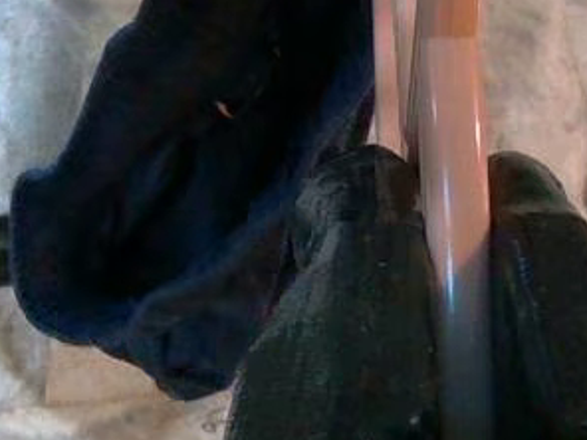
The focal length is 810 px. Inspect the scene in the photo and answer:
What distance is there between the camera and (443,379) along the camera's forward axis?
6.6 centimetres

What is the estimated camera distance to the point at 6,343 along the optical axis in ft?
2.512

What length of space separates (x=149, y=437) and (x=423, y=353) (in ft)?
2.388

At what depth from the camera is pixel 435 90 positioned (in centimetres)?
7.7

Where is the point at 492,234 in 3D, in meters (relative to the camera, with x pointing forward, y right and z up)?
(0.072, 0.018, -0.001)

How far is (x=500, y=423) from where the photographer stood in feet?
0.211

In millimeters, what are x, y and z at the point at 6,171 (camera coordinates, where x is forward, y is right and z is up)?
(830, -284, 50)

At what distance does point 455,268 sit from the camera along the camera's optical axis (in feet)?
0.231

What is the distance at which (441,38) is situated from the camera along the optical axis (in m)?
0.078

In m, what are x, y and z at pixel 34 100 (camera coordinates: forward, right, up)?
(0.865, -0.269, 0.127)

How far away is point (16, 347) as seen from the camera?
2.511 ft

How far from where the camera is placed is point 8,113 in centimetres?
85.5

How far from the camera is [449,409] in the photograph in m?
0.066
